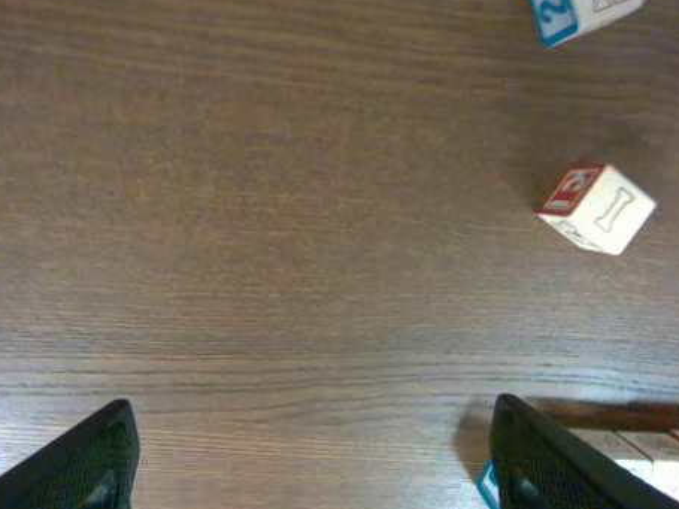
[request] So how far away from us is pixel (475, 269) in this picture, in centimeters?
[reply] 25.1 cm
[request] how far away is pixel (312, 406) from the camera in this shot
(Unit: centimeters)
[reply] 25.0 cm
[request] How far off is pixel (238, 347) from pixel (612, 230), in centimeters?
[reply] 18.5 cm
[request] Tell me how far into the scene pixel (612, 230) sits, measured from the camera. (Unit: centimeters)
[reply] 22.4 cm
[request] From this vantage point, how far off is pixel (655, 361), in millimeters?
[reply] 269 mm
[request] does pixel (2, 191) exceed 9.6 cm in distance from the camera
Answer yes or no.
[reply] yes
